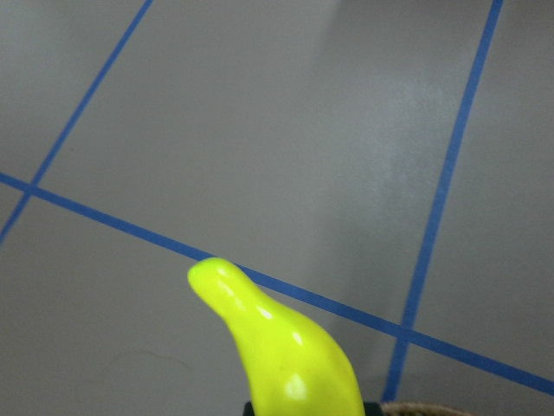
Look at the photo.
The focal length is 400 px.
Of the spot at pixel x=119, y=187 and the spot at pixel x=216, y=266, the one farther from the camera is the spot at pixel x=119, y=187.
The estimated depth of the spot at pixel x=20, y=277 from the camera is 15 in.
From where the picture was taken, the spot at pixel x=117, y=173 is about 16 in away.
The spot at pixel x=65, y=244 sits 16 in from the camera.
